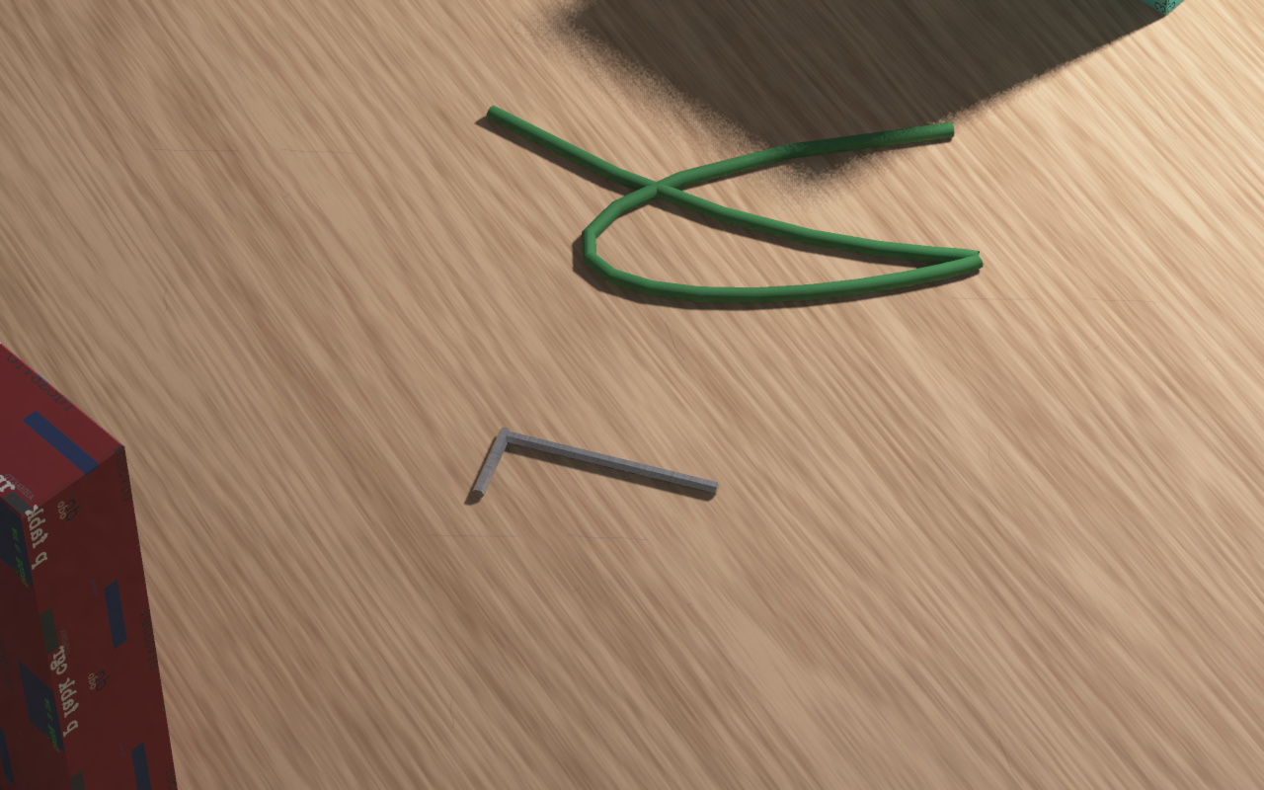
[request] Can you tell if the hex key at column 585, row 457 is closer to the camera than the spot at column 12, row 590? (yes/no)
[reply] No.
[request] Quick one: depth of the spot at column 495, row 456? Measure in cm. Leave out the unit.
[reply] 139
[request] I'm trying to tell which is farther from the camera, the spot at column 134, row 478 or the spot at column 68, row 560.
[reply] spot at column 134, row 478
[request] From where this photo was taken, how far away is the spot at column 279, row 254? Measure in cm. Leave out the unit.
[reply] 145
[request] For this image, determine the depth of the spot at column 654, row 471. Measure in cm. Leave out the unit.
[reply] 138
